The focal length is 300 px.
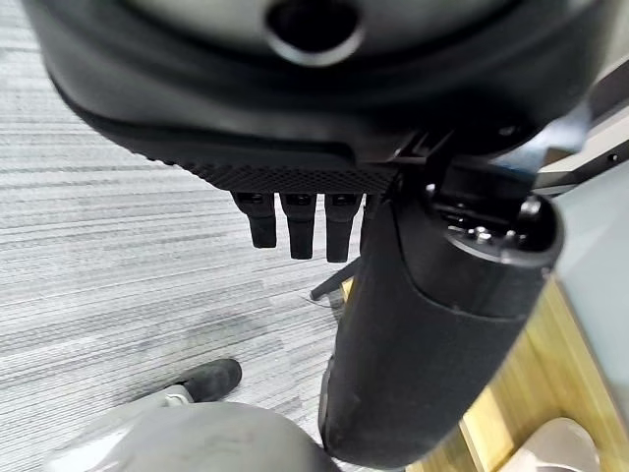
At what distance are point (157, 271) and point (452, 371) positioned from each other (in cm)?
56.1

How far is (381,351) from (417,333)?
0.01 meters

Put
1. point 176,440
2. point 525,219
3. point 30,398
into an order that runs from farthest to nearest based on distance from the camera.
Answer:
point 30,398, point 176,440, point 525,219

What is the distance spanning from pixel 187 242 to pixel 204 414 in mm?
478

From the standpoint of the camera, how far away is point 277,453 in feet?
0.34

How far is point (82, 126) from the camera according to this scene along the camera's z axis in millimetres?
528

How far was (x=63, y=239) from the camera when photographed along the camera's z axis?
1.568ft

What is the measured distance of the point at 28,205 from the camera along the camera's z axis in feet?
1.54

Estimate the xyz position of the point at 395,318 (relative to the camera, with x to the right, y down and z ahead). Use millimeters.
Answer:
(14, 15, 62)

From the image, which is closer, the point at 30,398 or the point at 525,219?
the point at 525,219

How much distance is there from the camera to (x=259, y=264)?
23.63 inches

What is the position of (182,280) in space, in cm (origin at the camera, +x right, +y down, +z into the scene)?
(-26.2, 5.8, 53.2)

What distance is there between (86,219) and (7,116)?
0.22 meters

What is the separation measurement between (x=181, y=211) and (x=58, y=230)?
0.18 m

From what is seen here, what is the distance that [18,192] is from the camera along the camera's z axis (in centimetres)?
46.6

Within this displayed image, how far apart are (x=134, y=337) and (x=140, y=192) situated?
10.04 inches

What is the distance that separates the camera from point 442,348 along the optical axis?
6.1 centimetres

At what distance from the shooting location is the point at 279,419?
122 mm

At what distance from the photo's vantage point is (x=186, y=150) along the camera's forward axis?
6.0 centimetres

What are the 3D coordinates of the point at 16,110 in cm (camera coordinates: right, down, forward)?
(-52.6, -23.1, 48.8)

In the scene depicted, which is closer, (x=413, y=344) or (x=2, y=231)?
(x=413, y=344)

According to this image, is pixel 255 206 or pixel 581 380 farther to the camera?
pixel 581 380

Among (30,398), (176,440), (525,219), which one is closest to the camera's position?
(525,219)
